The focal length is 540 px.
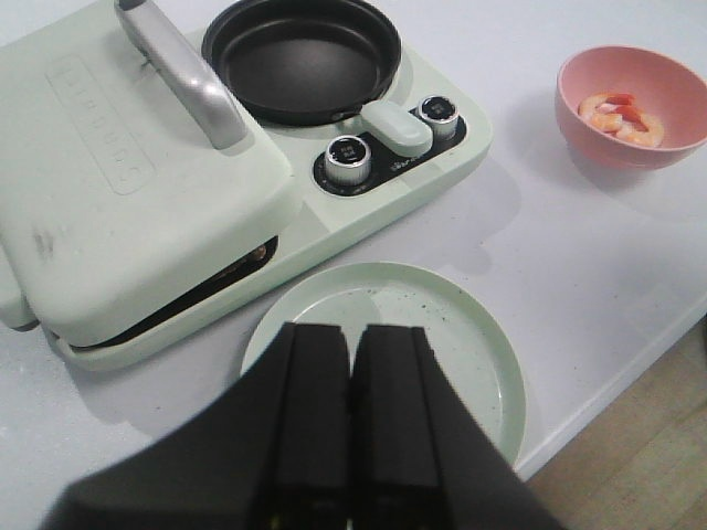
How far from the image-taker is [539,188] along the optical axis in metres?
0.479

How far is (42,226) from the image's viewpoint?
31.2cm

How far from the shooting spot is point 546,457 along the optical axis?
1.151 ft

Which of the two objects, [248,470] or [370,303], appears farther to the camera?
[370,303]

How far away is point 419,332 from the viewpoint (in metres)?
0.112

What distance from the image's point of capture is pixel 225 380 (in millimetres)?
369

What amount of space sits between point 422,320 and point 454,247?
75mm

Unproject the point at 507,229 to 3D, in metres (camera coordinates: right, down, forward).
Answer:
(0.128, -0.009, 0.453)

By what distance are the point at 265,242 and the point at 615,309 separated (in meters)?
0.269

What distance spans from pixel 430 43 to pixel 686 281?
34.6 centimetres

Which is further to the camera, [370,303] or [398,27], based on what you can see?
[398,27]

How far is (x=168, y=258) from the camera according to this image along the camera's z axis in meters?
0.300

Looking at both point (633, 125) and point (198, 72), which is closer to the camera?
point (198, 72)

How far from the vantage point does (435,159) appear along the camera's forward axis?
1.359 feet

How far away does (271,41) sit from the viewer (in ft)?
1.639

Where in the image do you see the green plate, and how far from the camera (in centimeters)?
(464, 331), 39.2 centimeters

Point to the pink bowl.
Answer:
[584, 109]

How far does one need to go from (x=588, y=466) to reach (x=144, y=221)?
3.560 feet

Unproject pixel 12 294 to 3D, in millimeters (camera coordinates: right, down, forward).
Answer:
(-189, 30, 303)
